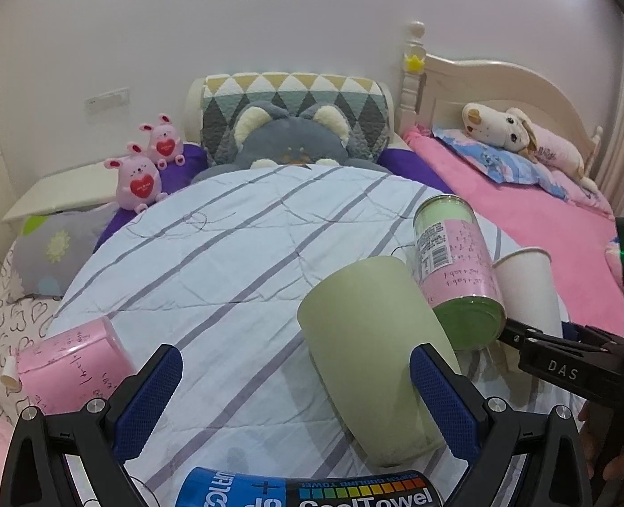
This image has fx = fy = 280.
From where this photo was taken, how far away is the pink roll at (67, 367)? Measure in cm. Leave out the unit. (Use none if it's out of view.)
Answer:
9.1
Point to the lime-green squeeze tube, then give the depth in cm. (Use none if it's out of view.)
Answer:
none
What's the camera depth reading for pixel (518, 356)? Measure in cm. Leave out the unit.
Answer:
15.1
Tell me: the pale green cup at (372, 358) or pixel (339, 111), which is nearer the camera? (Use none if it's out of view.)
Answer:
pale green cup at (372, 358)
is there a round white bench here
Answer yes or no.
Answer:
No
